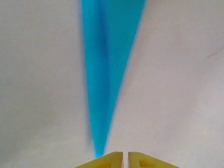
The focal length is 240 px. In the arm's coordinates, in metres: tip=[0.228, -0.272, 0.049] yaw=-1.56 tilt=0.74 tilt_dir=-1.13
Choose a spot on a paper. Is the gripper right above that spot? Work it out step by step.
Paper: at (109, 21)
Going straight down, the gripper lands at: (80, 135)
Error right in the picture ~ 0.018 m
Error up in the picture ~ 0.058 m
Picture right, in the arm's axes = (cos(yaw), sin(yaw)) = (cos(-1.56), sin(-1.56)) = (0.011, -1.000)
Picture up, in the arm's axes = (-sin(yaw), cos(yaw)) = (1.000, 0.011)
Move = error right * picture right + error up * picture up = 0.018 * (0.011, -1.000) + 0.058 * (1.000, 0.011) = (0.058, -0.017) m
Target = tip + move = (0.228, -0.272) + (0.058, -0.017) = (0.286, -0.289) m
Distance to move = sqrt(0.058**2 + (-0.017)**2) = 0.060 m
Lined up (within 0.02 m)? 0.060 >= 0.02, so no
